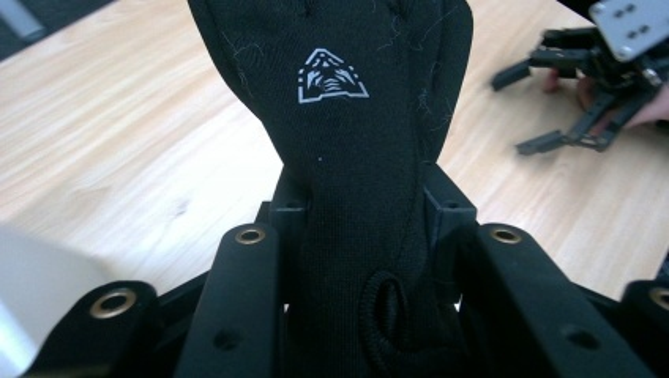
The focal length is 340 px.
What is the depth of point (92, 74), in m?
0.344
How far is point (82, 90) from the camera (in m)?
0.336
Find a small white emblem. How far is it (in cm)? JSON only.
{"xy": [328, 79], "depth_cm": 9.1}
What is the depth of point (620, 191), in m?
0.351
